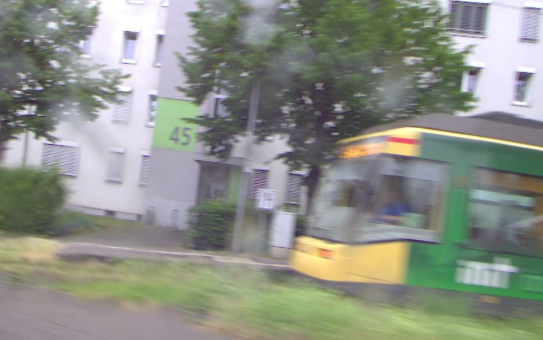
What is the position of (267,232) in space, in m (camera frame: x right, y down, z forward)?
(-0.15, 1.58, 14.96)

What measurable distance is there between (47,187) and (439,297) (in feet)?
31.4

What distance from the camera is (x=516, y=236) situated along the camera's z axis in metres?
9.54

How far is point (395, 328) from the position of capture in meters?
6.04

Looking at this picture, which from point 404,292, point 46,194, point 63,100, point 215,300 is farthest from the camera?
point 63,100

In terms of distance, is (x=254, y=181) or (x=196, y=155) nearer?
(x=196, y=155)

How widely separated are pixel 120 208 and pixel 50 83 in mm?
9063

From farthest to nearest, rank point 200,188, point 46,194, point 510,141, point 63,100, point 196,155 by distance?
point 200,188 → point 196,155 → point 63,100 → point 46,194 → point 510,141

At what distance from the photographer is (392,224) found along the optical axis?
29.9 ft

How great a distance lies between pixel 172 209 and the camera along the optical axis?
22898mm

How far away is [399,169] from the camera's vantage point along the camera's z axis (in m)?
9.16

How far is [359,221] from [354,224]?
82 millimetres

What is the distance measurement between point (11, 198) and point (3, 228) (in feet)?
2.41

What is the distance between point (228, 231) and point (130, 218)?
11.5 metres

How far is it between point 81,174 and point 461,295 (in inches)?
783

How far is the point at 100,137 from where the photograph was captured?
82.9 feet

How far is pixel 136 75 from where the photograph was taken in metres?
25.5

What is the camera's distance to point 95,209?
2504cm

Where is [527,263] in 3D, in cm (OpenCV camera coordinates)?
(404, 145, 940)

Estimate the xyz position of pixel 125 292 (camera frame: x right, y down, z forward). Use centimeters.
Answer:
(-198, 159, 741)

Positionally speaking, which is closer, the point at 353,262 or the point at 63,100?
the point at 353,262

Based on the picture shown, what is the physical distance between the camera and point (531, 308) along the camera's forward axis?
9.38m

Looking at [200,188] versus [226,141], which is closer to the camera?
[226,141]
